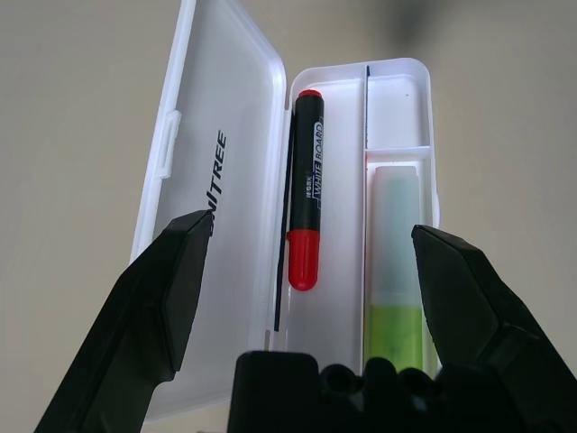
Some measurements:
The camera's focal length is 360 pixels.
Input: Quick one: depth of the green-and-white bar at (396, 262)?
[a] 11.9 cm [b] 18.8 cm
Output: [b] 18.8 cm
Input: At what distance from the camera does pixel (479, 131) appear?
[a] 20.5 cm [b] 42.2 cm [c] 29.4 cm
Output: [a] 20.5 cm
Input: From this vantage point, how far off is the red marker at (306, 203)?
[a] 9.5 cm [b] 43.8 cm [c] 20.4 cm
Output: [c] 20.4 cm
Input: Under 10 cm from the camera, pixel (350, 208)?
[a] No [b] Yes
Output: [a] No
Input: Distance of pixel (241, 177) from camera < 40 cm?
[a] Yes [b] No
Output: [a] Yes
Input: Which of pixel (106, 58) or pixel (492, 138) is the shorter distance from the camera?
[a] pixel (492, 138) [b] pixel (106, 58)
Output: [a] pixel (492, 138)
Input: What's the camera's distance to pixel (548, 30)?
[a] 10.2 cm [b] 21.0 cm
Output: [b] 21.0 cm
